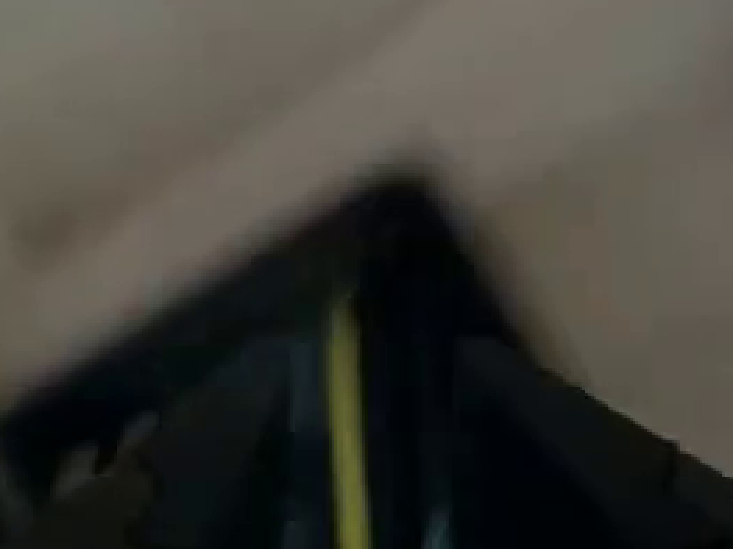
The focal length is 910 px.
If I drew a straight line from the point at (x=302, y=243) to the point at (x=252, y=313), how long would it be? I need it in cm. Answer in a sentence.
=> A string stretched from the point at (x=302, y=243) to the point at (x=252, y=313) would measure 2.2 centimeters.
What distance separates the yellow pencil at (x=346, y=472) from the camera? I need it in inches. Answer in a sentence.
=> The range from the camera to the yellow pencil at (x=346, y=472) is 9.1 inches.
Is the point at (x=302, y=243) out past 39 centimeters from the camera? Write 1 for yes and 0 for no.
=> 0
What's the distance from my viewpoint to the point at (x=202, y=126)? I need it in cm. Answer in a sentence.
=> The estimated depth of the point at (x=202, y=126) from the camera is 23.5 centimeters.
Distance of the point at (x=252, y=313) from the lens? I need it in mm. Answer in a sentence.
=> Looking through the camera, the point at (x=252, y=313) is about 234 millimeters away.
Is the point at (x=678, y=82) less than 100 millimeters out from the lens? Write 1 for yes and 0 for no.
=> 0
